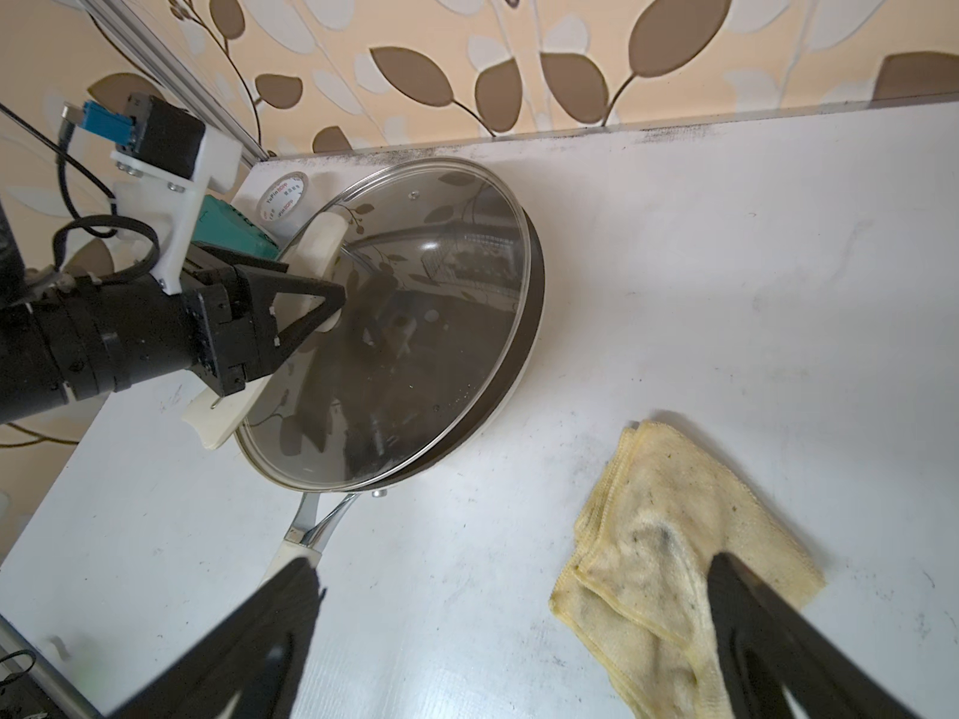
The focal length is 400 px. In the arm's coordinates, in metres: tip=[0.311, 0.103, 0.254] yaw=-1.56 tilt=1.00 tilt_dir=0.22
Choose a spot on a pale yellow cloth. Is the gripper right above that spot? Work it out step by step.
Pale yellow cloth: at (653, 541)
Spot straight below the gripper: (602, 590)
Error right in the image ≈ 0.038 m
Error up in the image ≈ 0.028 m
Image right, in the arm's axes = (cos(yaw), sin(yaw)) = (cos(-1.56), sin(-1.56)) = (0.011, -1.000)
Image up, in the arm's axes = (-sin(yaw), cos(yaw)) = (1.000, 0.011)
Move = error right × image right + error up × image up = 0.038 × (0.011, -1.000) + 0.028 × (1.000, 0.011) = (0.028, -0.038) m
New position = tip + move = (0.311, 0.103) + (0.028, -0.038) = (0.339, 0.065) m
Length of the move = √(0.028² + (-0.038)²) = 0.047 m
Lined up (within 0.02 m)? 0.047 ≥ 0.02, so no
